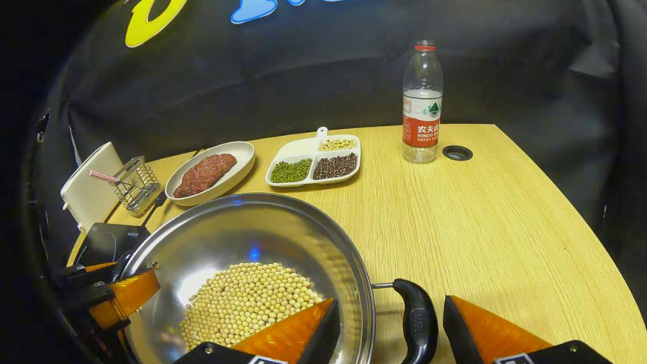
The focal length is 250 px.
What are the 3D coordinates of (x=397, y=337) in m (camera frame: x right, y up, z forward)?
(0.053, -0.146, 0.159)

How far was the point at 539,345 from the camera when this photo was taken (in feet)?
0.163

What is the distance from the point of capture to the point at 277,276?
9.42 inches

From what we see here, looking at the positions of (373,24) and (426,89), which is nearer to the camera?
(426,89)

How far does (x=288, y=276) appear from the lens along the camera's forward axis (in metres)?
0.237

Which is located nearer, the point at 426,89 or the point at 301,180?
the point at 426,89

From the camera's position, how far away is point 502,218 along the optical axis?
23.4 centimetres

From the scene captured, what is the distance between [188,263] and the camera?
0.844 ft

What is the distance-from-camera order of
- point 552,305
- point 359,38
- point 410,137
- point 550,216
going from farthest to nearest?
point 359,38
point 410,137
point 550,216
point 552,305

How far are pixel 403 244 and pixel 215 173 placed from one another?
389 mm

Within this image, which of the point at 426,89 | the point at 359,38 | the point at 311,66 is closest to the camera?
the point at 426,89

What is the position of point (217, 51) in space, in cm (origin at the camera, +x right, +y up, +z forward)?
(-27.9, 34.9, 47.5)

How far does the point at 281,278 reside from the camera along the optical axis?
0.237 metres

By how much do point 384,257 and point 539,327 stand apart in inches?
6.95

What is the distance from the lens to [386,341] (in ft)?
0.523

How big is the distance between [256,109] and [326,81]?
186 mm

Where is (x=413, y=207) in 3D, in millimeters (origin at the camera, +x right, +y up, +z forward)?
(111, -36, 290)

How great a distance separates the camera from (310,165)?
16.19 inches

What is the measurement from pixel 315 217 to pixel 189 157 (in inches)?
22.88

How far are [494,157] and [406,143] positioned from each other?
0.529 ft

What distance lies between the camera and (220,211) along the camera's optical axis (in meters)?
0.270

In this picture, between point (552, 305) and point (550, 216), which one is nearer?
point (552, 305)

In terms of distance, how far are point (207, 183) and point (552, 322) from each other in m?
0.551
